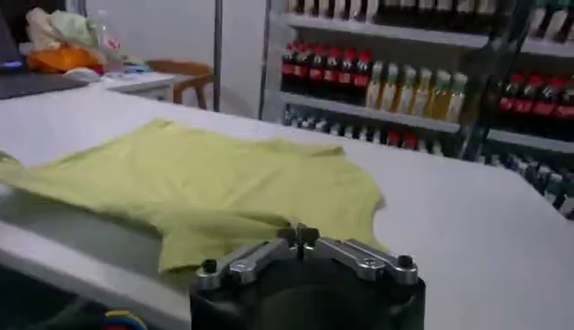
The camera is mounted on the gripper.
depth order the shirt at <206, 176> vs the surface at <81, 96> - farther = The surface at <81, 96>.
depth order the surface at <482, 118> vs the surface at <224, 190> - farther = The surface at <482, 118>.
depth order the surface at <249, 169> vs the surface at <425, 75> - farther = The surface at <425, 75>.
